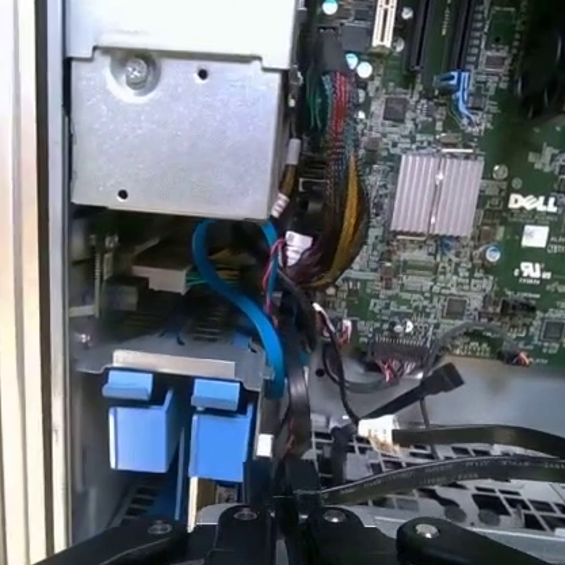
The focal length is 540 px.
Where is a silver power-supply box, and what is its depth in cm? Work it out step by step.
Position in the image: (182, 67)
Endpoints: (71, 102), (285, 102)
Span in pixels = 285 - 71 = 214 px
Physical span ~ 6.4 cm
Depth = focal length * physical span / span in pixels = 540 * 6.4 / 214 = 16.1 cm
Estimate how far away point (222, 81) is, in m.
0.155
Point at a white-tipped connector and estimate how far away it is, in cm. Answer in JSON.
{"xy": [380, 442], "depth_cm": 32.0}
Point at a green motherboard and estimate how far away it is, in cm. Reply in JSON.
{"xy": [552, 266], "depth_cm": 29.9}
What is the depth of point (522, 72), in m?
0.253
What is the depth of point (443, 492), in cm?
28.8
